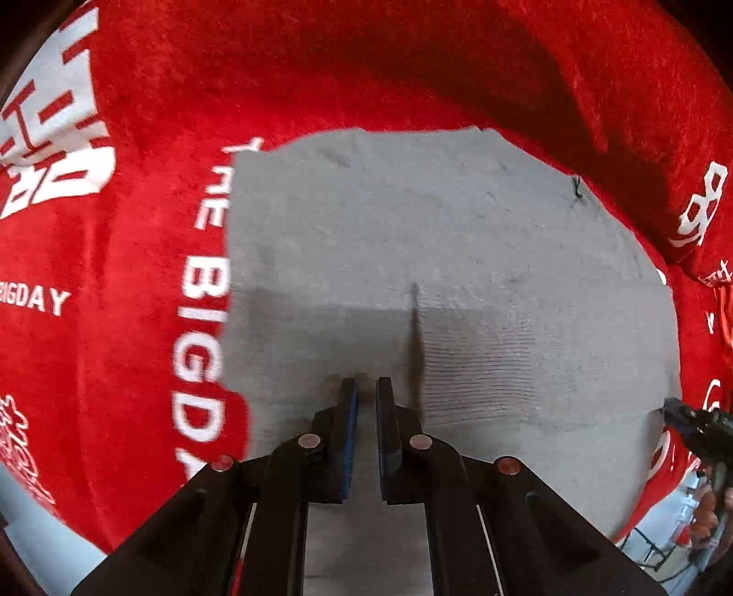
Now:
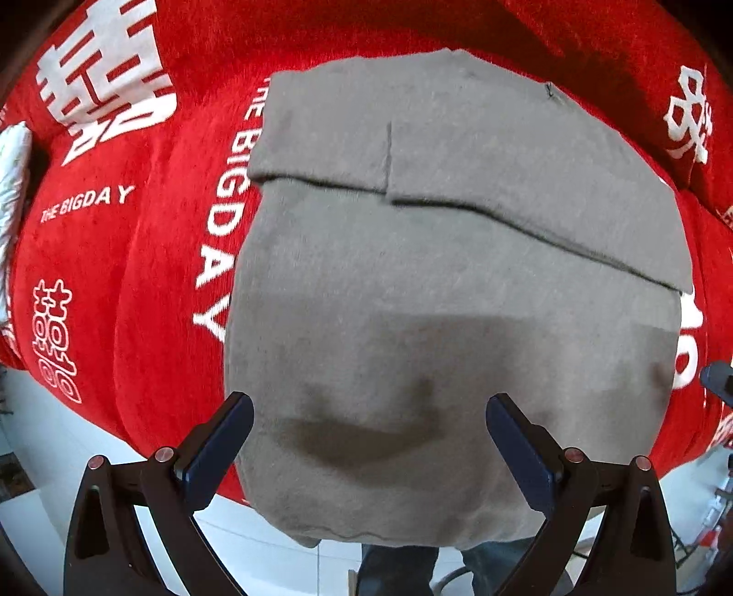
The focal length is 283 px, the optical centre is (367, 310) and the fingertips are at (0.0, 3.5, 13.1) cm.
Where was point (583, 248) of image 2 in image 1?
[593, 418]
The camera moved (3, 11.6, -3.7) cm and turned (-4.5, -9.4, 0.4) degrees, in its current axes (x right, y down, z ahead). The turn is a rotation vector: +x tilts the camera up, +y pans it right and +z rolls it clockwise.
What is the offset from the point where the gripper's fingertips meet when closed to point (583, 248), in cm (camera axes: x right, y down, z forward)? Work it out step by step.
In image 1: (593, 418)
Lens distortion: too large to triangulate
Depth ~ 16.4 cm
Right of the camera ~ 16.3 cm
Down from the camera ~ -4.7 cm
Offset = (right, down, depth) - fingertips = (16.3, -4.7, 16.4) - (0.0, 3.5, 13.1) = (16.3, -8.2, 3.3) cm
Is that point where the fingertips would close? no
